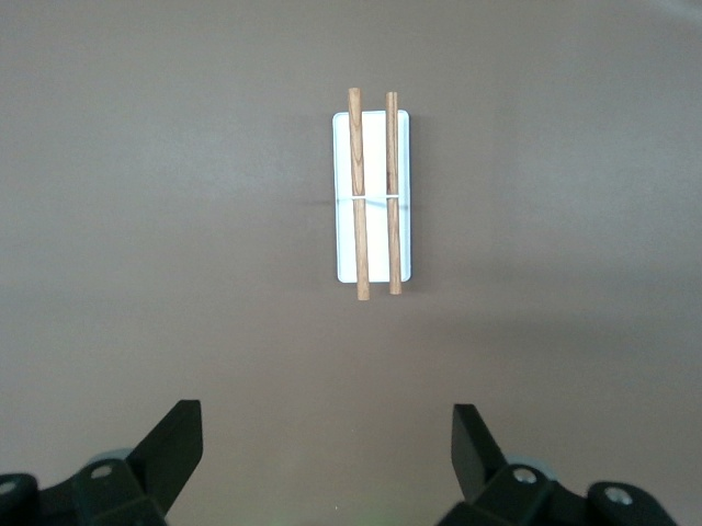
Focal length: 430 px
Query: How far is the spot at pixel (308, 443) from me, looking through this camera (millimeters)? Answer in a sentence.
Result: The distance from the camera to the spot at pixel (308, 443) is 665 mm.
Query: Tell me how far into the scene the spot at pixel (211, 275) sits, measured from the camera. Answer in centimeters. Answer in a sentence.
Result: The range from the camera to the spot at pixel (211, 275) is 63.6 cm.
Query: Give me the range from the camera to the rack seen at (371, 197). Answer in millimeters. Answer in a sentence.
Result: From the viewpoint of this photo, the rack seen at (371, 197) is 544 mm away.
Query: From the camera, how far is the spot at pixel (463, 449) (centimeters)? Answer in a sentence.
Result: From the viewpoint of this photo, the spot at pixel (463, 449) is 13.8 cm away.
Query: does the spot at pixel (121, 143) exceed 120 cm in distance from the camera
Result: no
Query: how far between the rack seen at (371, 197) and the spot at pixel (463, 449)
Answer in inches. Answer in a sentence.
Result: The segment joining the rack seen at (371, 197) and the spot at pixel (463, 449) has a length of 17.0 in.
